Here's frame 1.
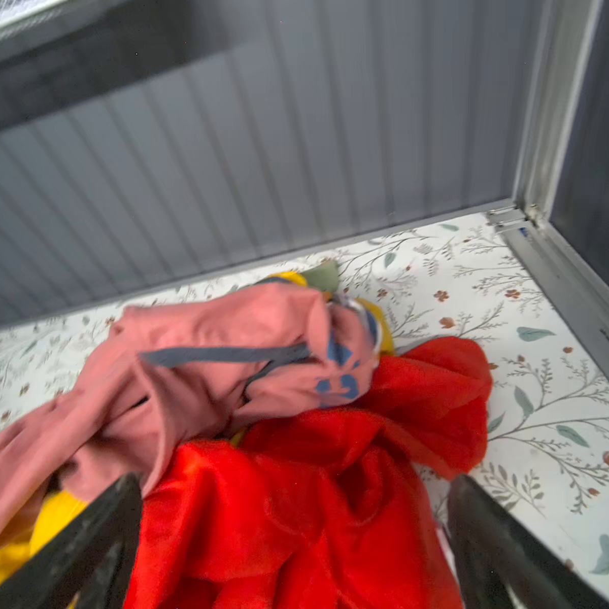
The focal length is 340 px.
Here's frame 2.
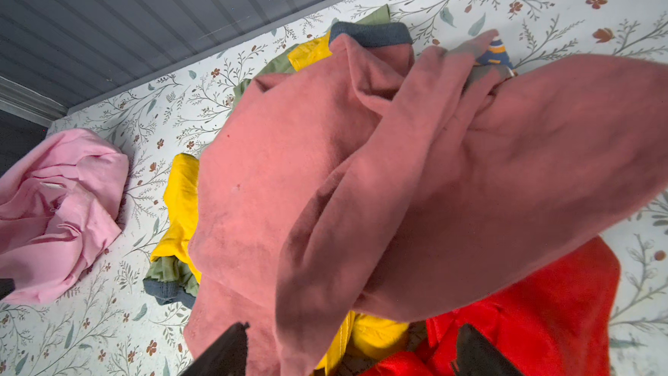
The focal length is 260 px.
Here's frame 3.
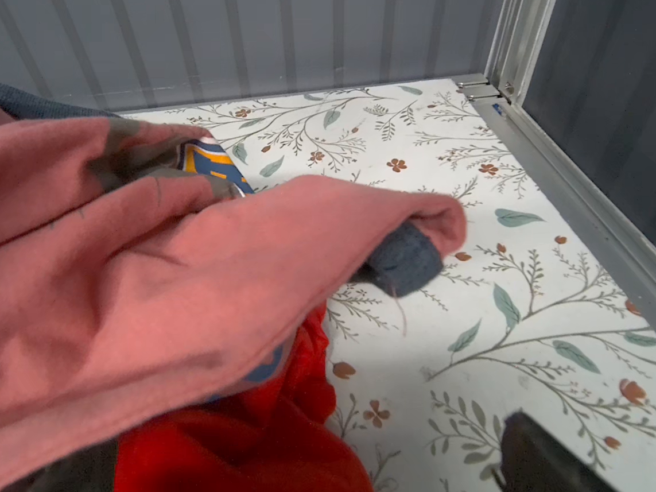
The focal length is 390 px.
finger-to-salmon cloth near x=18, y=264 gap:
94 millimeters
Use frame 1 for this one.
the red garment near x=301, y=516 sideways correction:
right by 4 millimeters
